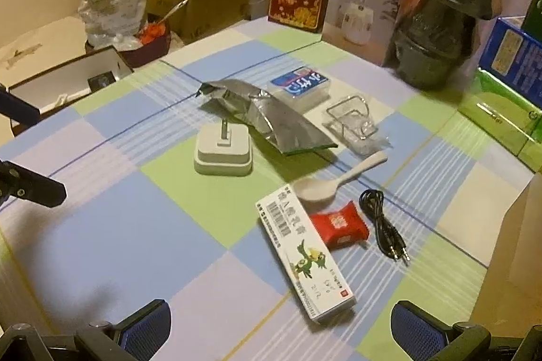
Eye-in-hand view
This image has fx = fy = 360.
Query: I'd like the distance from the camera to the white carton at <322, 289>.
A. 58.8 cm
B. 27.6 cm
Result: B
Query: the white carton at <322, 289>, width
A. 3.8 cm
B. 6.8 cm
Result: A
